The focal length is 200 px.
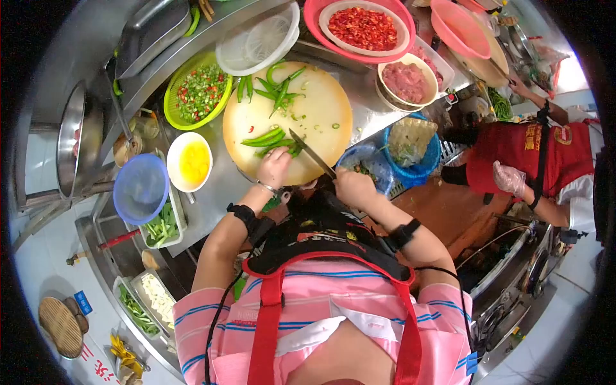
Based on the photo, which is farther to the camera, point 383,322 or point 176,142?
point 176,142

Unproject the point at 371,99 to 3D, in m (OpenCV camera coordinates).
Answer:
(0.181, -0.281, 0.509)

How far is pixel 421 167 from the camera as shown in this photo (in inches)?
39.43

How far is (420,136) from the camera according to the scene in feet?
3.13

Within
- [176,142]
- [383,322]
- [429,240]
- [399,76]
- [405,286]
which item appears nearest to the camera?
[383,322]

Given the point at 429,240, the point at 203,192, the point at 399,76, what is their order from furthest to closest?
1. the point at 203,192
2. the point at 399,76
3. the point at 429,240

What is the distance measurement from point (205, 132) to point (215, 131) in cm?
3.7

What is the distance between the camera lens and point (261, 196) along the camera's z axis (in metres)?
0.44

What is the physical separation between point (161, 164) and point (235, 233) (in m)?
0.35

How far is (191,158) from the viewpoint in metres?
0.51

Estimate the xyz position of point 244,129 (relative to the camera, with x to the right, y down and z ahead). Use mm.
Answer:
(-180, -185, 508)

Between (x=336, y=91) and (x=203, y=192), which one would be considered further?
(x=203, y=192)

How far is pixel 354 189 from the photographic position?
0.40 m

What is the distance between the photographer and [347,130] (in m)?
0.51

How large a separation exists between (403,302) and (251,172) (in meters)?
0.47

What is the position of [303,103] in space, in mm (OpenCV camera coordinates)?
(-17, -256, 503)

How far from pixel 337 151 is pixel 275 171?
176 mm

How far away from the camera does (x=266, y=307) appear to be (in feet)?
0.65

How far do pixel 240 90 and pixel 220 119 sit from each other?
0.364 ft

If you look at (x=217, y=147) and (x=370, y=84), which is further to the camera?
(x=217, y=147)

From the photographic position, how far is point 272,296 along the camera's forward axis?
21.0 centimetres

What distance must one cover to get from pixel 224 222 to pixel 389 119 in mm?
526

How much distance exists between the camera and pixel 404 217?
0.36 m
